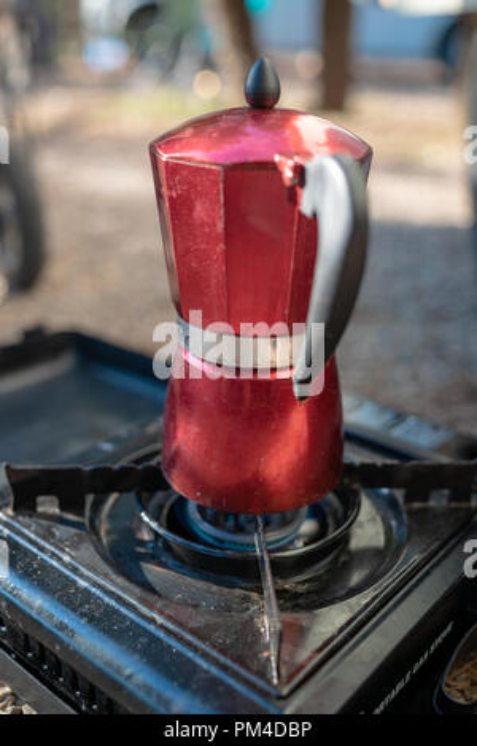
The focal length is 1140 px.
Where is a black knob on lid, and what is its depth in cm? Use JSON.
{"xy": [263, 85], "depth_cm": 57.1}
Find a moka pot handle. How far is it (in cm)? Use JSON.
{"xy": [331, 260], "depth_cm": 50.8}
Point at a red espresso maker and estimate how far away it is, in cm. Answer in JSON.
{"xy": [259, 291], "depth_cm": 57.4}
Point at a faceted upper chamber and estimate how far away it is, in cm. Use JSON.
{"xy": [242, 213], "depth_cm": 55.5}
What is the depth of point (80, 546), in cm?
62.7
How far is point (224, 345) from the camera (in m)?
0.586
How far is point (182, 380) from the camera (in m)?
0.620
